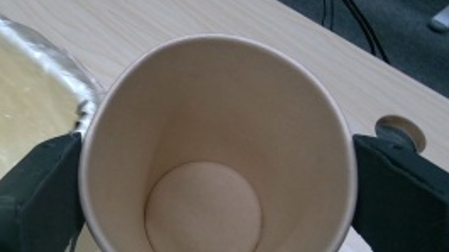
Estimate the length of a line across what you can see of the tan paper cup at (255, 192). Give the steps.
Real size ≈ 6.5 cm
Opposite edges: (96, 113), (343, 236)
Size in the image = √((343 - 96)² + (236 - 113)²) = 276 px
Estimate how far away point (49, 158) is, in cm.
8.1
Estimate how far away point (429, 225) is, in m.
0.069
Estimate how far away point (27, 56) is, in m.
0.211
